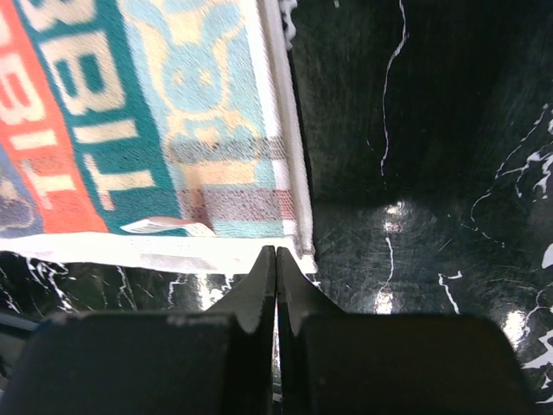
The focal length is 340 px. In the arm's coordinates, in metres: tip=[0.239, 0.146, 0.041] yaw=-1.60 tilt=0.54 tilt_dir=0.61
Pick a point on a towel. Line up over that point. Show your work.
Towel: pixel (152, 151)
Where the gripper would land: (296, 224)
Error right in the image ≈ -0.077 m
Error up in the image ≈ 0.034 m
Image right, in the arm's axes = (cos(yaw), sin(yaw)) = (cos(-1.60), sin(-1.60)) = (-0.029, -1.000)
Image up, in the arm's axes = (-sin(yaw), cos(yaw)) = (1.000, -0.029)
Move = error right × image right + error up × image up = -0.077 × (-0.029, -1.000) + 0.034 × (1.000, -0.029) = (0.036, 0.076) m
Target = tip + move = (0.239, 0.146) + (0.036, 0.076) = (0.275, 0.222) m
Distance to move = √(0.036² + 0.076²) = 0.084 m
Already lined up (within 0.02 m)? 0.084 ≥ 0.02, so no
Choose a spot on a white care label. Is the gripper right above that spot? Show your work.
White care label: pixel (156, 224)
Where the gripper would land: (296, 224)
Error right in the image ≈ -0.083 m
Error up in the image ≈ -0.009 m
Image right, in the arm's axes = (cos(yaw), sin(yaw)) = (cos(-1.60), sin(-1.60)) = (-0.029, -1.000)
Image up, in the arm's axes = (-sin(yaw), cos(yaw)) = (1.000, -0.029)
Move = error right × image right + error up × image up = -0.083 × (-0.029, -1.000) + (-0.009) × (1.000, -0.029) = (-0.007, 0.083) m
Target = tip + move = (0.239, 0.146) + (-0.007, 0.083) = (0.232, 0.229) m
Distance to move = √((-0.007)² + 0.083²) = 0.083 m
Lined up (within 0.02 m)? 0.083 ≥ 0.02, so no
